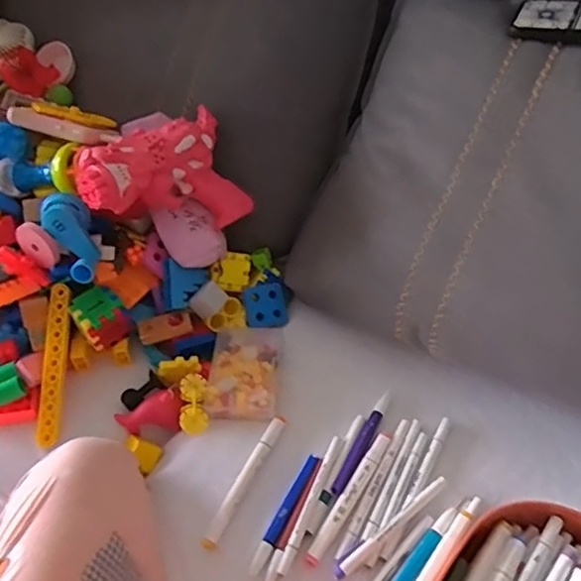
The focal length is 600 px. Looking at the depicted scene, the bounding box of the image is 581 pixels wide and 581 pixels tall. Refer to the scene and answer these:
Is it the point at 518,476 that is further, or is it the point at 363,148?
the point at 363,148

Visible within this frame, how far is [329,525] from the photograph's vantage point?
1.881ft

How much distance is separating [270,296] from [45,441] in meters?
0.299

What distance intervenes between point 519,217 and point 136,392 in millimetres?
446

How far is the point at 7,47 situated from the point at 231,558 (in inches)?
27.16

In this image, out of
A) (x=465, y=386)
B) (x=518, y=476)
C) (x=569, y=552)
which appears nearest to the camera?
(x=569, y=552)

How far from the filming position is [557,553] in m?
0.488

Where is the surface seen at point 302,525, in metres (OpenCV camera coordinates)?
(0.012, 0.225, 0.575)

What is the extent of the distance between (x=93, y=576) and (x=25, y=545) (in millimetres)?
65

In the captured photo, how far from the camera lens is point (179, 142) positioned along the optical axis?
0.672 meters

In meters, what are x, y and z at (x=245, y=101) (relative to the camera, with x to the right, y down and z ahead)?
(-0.061, -0.254, 0.809)

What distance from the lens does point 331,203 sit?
72.5 centimetres

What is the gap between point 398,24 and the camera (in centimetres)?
73.5

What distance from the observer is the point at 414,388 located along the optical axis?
0.667 meters

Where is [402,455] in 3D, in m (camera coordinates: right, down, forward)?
(0.114, 0.169, 0.616)

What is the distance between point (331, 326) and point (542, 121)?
1.052ft

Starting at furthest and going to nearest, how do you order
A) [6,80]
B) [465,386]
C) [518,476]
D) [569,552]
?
[6,80], [465,386], [518,476], [569,552]

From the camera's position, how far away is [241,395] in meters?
0.663

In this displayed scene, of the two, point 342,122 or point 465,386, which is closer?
point 465,386

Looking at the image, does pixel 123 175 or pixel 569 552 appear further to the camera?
pixel 123 175

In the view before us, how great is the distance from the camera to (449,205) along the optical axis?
24.21 inches

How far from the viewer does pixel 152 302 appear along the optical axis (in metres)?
0.734

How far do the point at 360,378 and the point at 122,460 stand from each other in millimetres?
269
